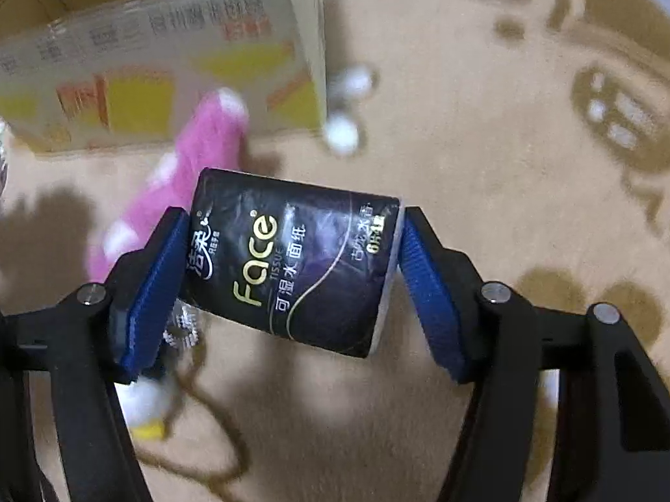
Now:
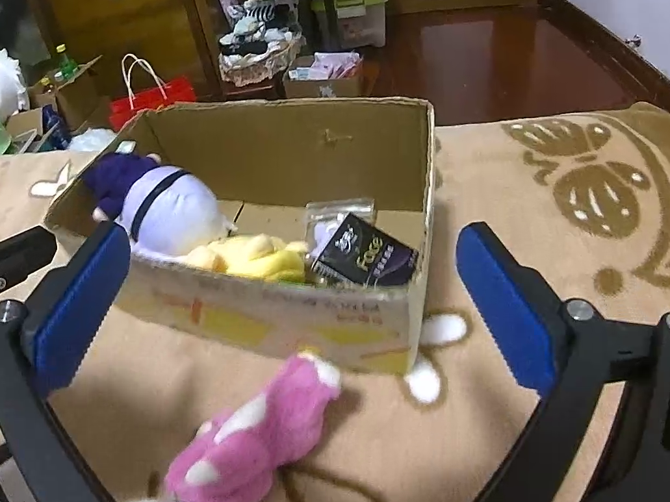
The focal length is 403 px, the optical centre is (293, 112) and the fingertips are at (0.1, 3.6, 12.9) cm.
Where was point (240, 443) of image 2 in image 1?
[152, 194]
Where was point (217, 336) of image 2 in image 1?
[128, 137]
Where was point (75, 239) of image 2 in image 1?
out of view
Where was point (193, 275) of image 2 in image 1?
[85, 28]
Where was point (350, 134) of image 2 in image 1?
out of view
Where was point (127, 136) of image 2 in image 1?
out of view
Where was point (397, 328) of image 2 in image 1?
[289, 37]
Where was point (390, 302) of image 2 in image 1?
out of view
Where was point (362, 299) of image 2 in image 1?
out of view
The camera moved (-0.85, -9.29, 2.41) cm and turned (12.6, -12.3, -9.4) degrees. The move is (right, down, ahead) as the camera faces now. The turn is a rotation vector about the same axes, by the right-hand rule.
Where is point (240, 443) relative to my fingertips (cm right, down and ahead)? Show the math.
In image 1: (152, 194)
Lens distortion: too large to triangulate
Estimated depth ≈ 14.2 cm
Right of the camera ≈ -2.6 cm
Down from the camera ≈ 15.9 cm
Offset = (right, down, depth) - fingertips = (-2.6, 15.9, 14.2) - (0.1, 3.6, 12.9) = (-2.7, 12.3, 1.3) cm
Between the fingers? no
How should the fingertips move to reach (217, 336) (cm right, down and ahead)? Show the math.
In image 1: (128, 137)
Lens distortion: too large to triangulate
Estimated depth ≈ 23.9 cm
Right of the camera ≈ -5.2 cm
Down from the camera ≈ 15.2 cm
Offset = (right, down, depth) - fingertips = (-5.2, 15.2, 23.9) - (0.1, 3.6, 12.9) = (-5.3, 11.6, 11.0) cm
Between the fingers? no
